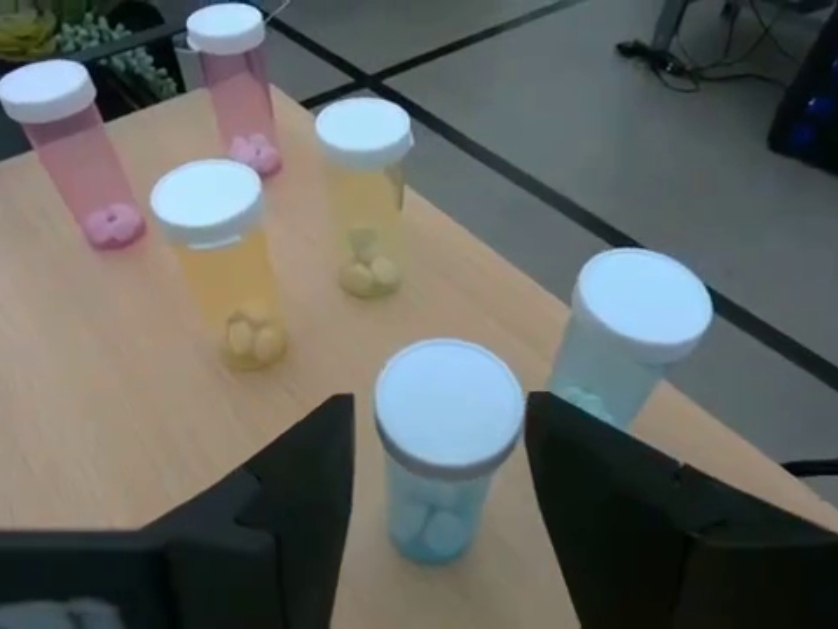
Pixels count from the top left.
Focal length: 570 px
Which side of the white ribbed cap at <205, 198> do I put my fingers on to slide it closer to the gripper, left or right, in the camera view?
left

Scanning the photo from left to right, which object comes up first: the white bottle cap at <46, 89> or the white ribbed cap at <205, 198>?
the white bottle cap

